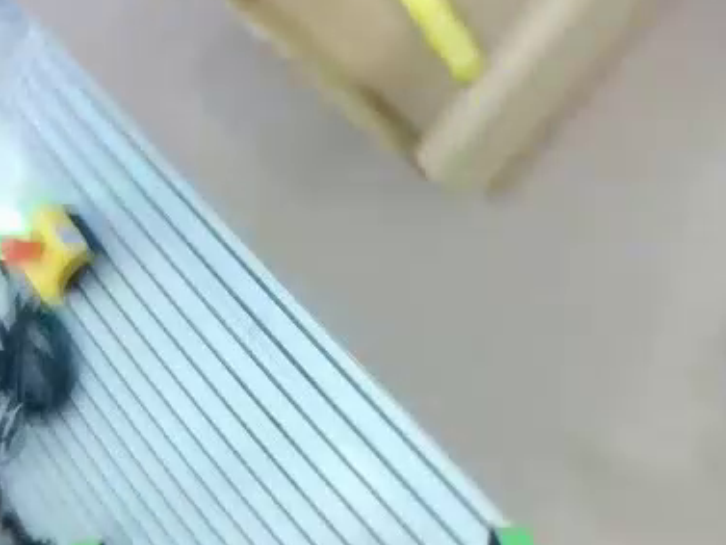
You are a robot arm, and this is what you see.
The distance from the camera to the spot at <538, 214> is forty centimetres.
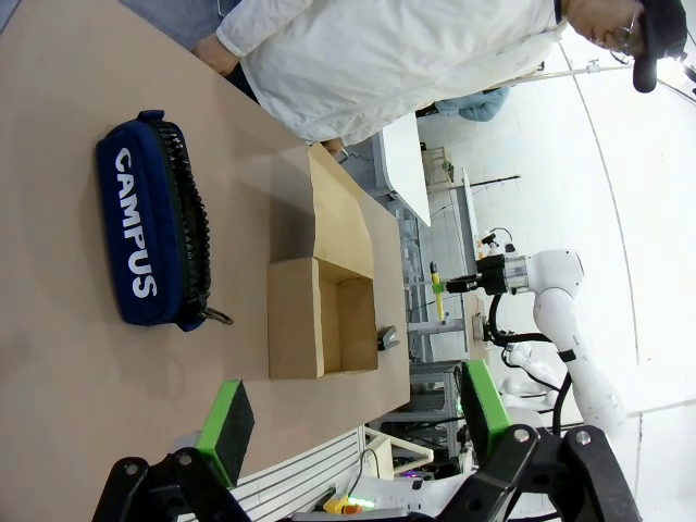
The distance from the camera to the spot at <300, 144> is seventy-six centimetres.
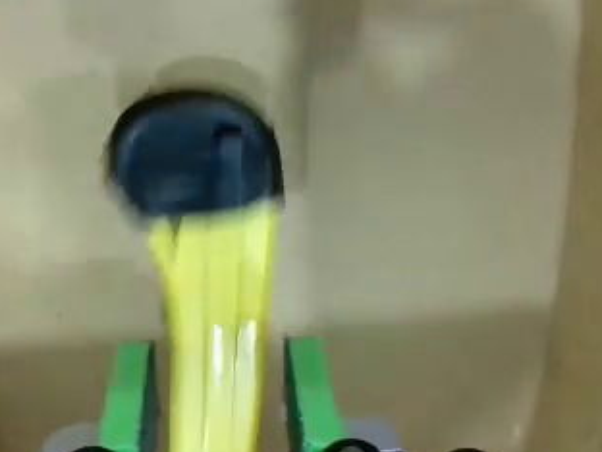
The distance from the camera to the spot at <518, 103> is seventeen centimetres.
